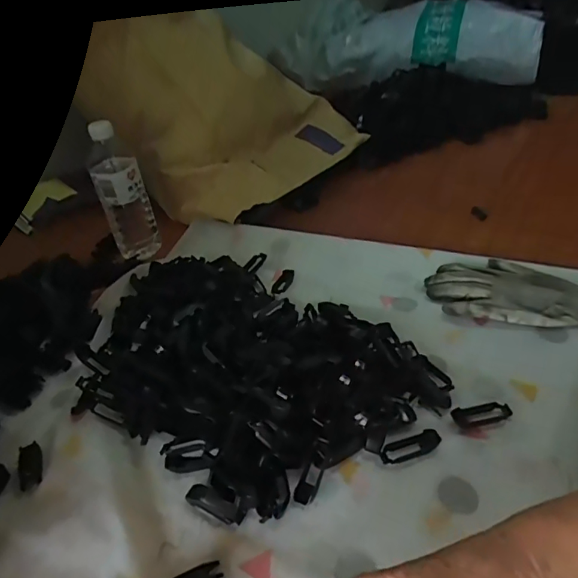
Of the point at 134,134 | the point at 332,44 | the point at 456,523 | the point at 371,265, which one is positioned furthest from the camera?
the point at 332,44

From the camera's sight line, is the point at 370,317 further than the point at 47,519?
Yes

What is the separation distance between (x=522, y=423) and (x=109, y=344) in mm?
462

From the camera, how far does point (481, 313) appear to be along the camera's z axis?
53.9 cm

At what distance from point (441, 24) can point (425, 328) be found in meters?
1.114

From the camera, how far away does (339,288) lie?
630mm

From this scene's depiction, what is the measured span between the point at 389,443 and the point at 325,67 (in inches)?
53.88

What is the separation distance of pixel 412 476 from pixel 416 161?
0.789 metres

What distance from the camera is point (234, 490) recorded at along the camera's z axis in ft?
1.292

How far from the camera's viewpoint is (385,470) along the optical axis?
0.416 meters

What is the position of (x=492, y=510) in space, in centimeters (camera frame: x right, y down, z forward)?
(16.4, 17.9, 38.2)

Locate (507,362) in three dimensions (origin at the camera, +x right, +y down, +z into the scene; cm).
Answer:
(22.9, 7.7, 49.5)

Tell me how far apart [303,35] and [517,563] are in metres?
1.504

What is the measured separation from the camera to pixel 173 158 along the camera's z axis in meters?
0.808

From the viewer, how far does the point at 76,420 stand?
50.0cm

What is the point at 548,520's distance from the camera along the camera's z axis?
26.6cm

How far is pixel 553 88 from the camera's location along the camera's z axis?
119.6cm

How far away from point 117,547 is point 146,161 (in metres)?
0.627

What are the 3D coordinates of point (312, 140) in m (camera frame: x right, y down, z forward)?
(0.046, -0.289, 0.920)

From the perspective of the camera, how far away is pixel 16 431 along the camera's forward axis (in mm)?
499

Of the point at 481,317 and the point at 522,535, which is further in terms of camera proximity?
the point at 481,317

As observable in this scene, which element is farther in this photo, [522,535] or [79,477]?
[79,477]

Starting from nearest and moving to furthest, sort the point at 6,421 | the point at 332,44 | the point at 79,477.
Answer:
the point at 79,477
the point at 6,421
the point at 332,44
